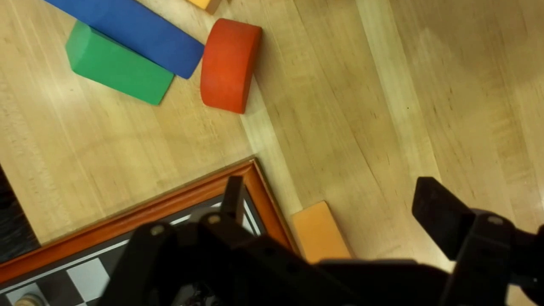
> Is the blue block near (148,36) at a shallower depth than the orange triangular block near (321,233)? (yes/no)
Yes.
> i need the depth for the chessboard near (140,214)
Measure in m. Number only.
0.309
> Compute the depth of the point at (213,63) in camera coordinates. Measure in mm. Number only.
252
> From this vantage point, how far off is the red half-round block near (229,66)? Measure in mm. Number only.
251
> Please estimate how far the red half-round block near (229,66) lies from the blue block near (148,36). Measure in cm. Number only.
7.8
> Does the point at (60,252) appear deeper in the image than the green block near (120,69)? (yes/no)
Yes.
